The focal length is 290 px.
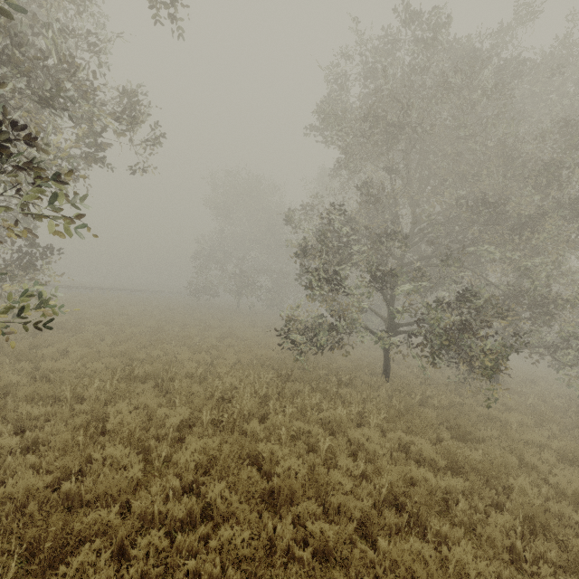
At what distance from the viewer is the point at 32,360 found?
8.97 m

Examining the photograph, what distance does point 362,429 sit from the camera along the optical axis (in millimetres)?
7805

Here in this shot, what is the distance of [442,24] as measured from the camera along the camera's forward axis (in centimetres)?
879

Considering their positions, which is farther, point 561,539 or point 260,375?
point 260,375

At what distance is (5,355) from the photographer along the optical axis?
9.97 metres

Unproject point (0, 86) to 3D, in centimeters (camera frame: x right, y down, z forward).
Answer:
(-323, -227, 323)

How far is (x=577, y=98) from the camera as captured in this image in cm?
1074

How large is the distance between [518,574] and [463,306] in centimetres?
666

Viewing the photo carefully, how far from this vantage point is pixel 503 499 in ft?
18.4

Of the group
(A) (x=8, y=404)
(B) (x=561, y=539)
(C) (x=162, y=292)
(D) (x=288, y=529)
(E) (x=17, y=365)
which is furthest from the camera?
(C) (x=162, y=292)

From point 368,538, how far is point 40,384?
25.6 ft

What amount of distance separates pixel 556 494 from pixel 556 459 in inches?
73.3

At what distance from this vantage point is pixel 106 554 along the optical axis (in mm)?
3324

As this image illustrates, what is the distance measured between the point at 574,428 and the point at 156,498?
45.1 ft

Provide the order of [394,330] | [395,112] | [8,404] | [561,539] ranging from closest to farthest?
[561,539], [8,404], [395,112], [394,330]

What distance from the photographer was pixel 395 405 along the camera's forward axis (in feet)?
31.1

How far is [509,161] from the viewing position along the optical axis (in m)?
10.1

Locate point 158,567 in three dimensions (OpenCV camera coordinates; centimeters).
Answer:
(-163, 347, 361)

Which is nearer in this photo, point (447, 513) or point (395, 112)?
point (447, 513)

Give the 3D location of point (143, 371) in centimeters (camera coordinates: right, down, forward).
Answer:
(-467, 262, 925)

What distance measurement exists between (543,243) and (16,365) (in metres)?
16.5
